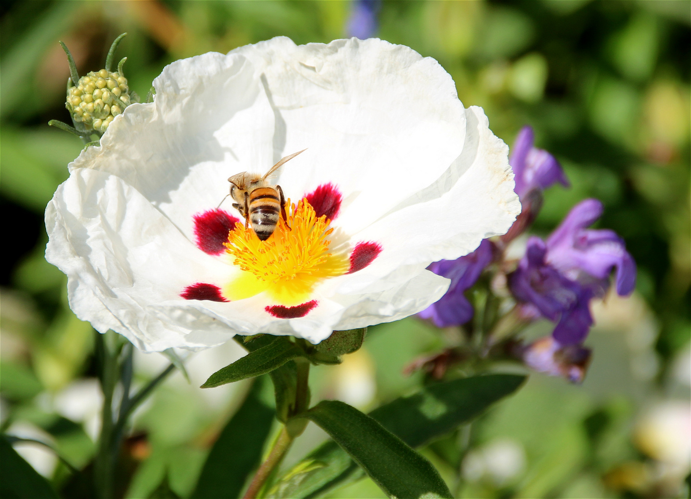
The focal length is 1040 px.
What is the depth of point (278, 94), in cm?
16.3
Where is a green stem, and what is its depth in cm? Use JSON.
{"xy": [285, 430], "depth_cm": 14.9}
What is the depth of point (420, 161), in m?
0.159
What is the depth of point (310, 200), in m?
0.170
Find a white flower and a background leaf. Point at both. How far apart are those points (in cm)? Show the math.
White flower: pixel (346, 175), depth ≈ 16.6 cm
Background leaf: pixel (405, 426), depth ≈ 16.8 cm
Gap in the image plane ≈ 4.1 cm
Depth gap = 16.8 - 16.6 = 0.2 cm
Straight-line distance = √(gap in the image plane² + depth gap²) = √(4.1² + 0.2²) = 4.1 cm
